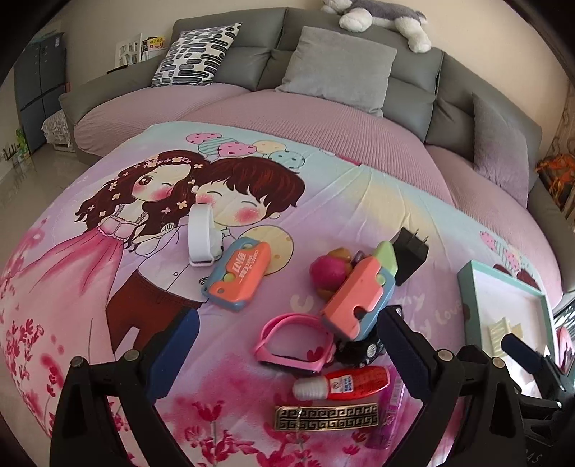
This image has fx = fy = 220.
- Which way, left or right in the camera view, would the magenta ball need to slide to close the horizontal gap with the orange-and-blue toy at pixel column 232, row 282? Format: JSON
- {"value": "left"}
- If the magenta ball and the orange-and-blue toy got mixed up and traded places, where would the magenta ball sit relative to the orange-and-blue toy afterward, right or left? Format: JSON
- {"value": "left"}
